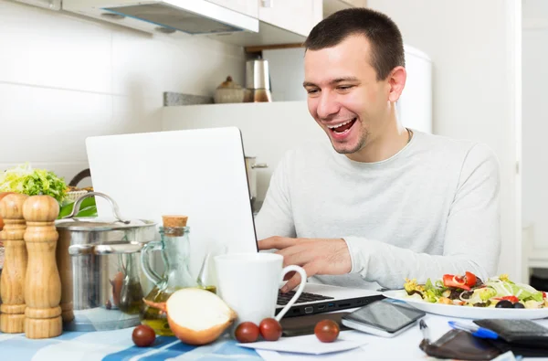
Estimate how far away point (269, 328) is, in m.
0.94
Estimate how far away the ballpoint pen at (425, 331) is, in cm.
96.2
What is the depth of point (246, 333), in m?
0.94
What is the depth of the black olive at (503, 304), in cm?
105.5
